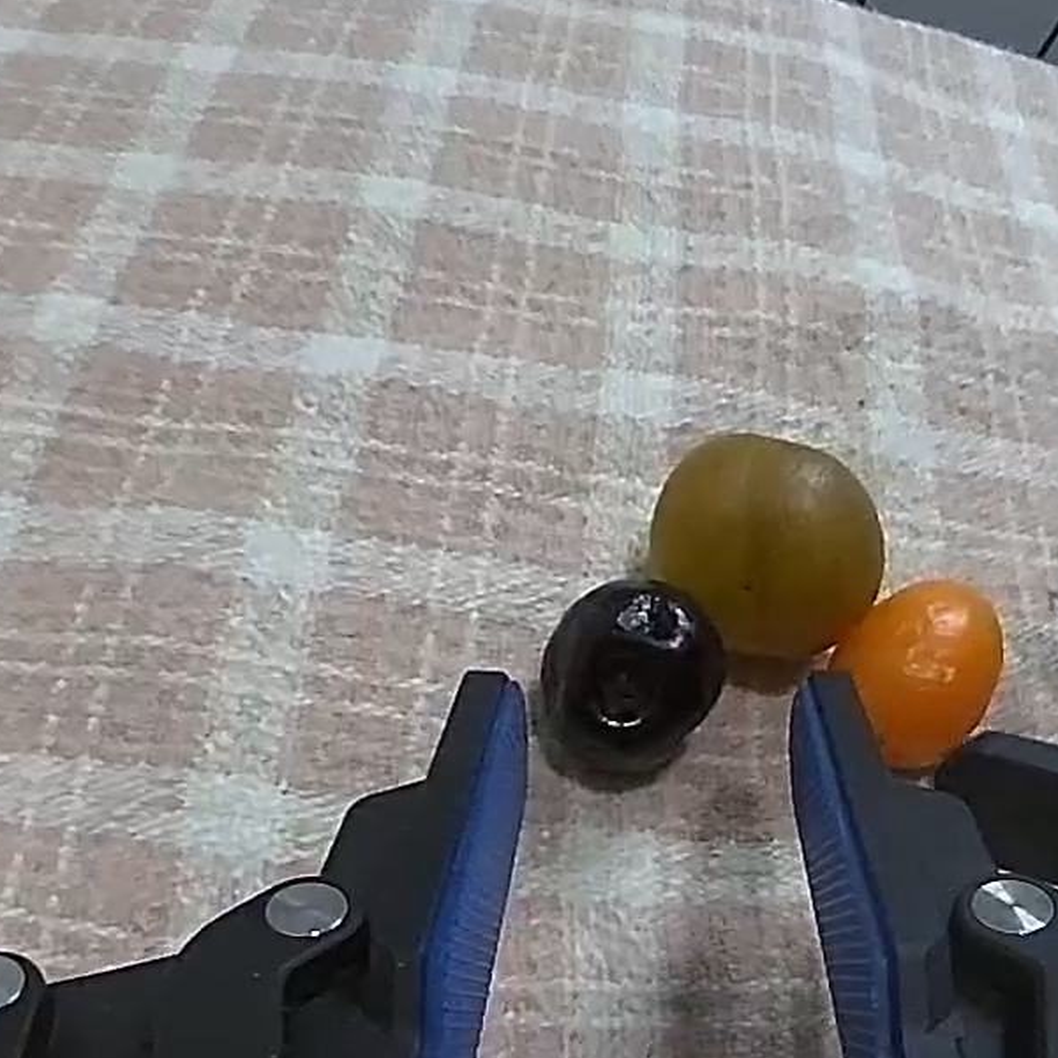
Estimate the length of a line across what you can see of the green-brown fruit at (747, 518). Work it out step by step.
Actual size ≈ 3.3 cm
Endpoints: (684, 456), (853, 621)
Apparent size = sqrt((853 - 684)^2 + (621 - 456)^2) = 236 px
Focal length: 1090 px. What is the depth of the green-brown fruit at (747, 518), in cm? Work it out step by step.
Depth = focal length * actual size / apparent size = 1090 * 3.3 / 236 = 15.2 cm
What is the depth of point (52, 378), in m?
0.152
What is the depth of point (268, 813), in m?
0.123
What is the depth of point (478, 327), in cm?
18.1
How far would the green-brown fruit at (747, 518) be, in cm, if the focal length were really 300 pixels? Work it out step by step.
Depth = focal length * actual size / apparent size = 300 * 3.3 / 236 = 4.2 cm
